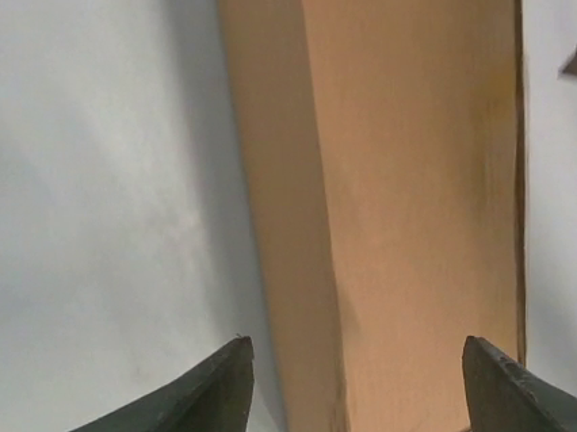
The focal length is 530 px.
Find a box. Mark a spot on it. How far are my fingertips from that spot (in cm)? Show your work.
Where the fingertips would meet: at (357, 343), depth ≈ 14.9 cm
Box: at (374, 61), depth ≈ 15.7 cm
Forward = object depth - fingertip depth = 15.7 - 14.9 = 0.8 cm
Right of the fingertips ≈ 0.5 cm
Down from the fingertips ≈ -8.3 cm
Distance = sqrt(forward^2 + right^2 + down^2) = sqrt(0.8^2 + 0.5^2 + (-8.3)^2) = 8.4 cm
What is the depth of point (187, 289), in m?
0.188
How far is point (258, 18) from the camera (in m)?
0.157
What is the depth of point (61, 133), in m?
0.155
